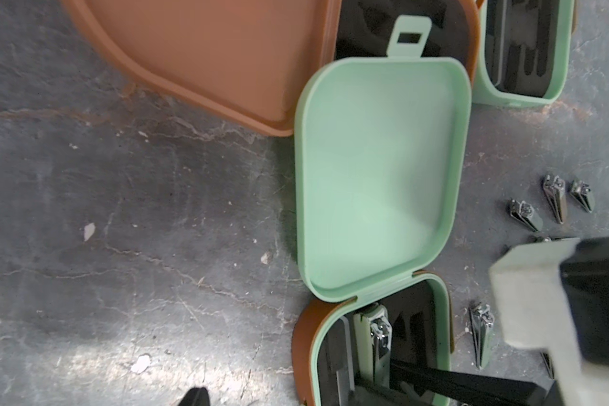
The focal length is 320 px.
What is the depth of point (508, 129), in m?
0.246
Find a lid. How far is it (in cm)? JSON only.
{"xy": [381, 126], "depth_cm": 15.0}
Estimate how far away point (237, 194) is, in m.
0.153
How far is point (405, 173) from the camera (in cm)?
16.8
